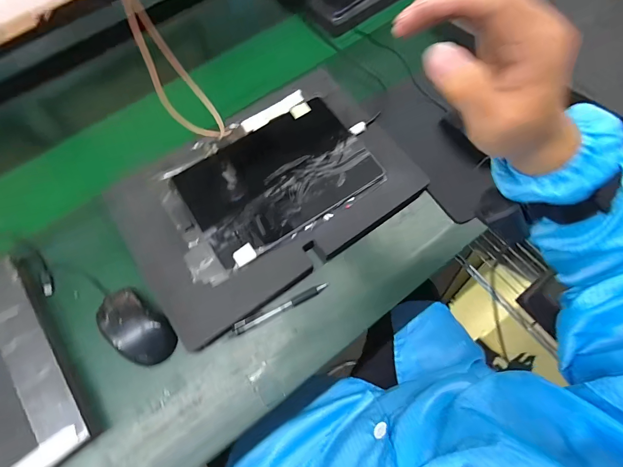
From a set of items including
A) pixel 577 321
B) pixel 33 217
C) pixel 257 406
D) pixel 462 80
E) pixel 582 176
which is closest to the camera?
pixel 462 80

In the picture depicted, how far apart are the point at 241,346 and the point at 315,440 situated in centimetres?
21.8

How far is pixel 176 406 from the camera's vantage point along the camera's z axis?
1.302ft

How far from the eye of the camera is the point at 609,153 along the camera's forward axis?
10.09 inches

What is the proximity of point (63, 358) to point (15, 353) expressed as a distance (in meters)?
0.055

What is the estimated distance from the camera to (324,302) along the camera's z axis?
439 millimetres

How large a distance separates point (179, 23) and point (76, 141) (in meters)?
0.342

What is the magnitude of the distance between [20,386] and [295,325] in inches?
12.53

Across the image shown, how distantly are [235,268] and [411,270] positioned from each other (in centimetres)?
23.9

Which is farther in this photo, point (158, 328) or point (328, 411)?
point (328, 411)

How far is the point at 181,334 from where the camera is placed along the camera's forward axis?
1.329 ft

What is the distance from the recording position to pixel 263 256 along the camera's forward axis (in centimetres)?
42.7

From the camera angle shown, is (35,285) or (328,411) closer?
(35,285)

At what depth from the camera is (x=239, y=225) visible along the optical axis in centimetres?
43.6

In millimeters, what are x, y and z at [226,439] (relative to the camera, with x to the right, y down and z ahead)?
(-97, 234, 380)

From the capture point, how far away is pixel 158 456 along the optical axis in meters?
0.374

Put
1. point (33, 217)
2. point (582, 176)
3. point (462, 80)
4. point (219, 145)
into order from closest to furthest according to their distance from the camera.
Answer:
1. point (462, 80)
2. point (582, 176)
3. point (219, 145)
4. point (33, 217)

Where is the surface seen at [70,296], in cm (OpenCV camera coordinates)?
(-31.9, 8.3, 44.1)

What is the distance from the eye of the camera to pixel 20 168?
0.559 m

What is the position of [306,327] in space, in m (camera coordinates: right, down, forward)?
(-0.007, 0.120, 0.426)

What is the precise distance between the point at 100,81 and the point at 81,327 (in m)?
0.521

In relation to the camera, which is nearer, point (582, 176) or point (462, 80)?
point (462, 80)

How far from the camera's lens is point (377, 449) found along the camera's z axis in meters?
0.375
